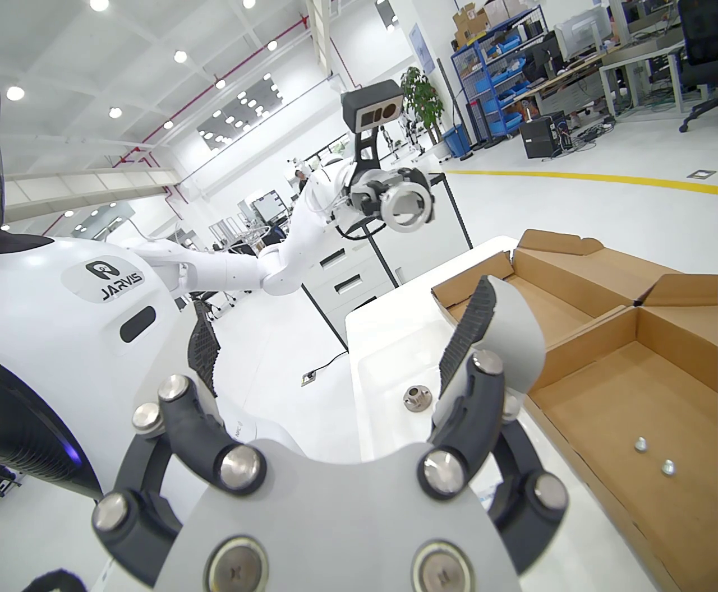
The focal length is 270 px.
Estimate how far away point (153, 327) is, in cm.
36.5
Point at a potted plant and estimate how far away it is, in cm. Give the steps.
Location: (419, 95)
Edge pixels: (414, 111), (437, 95)
Span in pixels = sqrt((437 - 414)^2 + (111 - 95)^2) = 28 px
Physical span: about 44.1 cm
Distance = focal length * physical span / span in pixels = 270 * 44.1 / 28 = 425.2 cm
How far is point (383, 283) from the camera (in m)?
1.169
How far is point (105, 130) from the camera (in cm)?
489.1
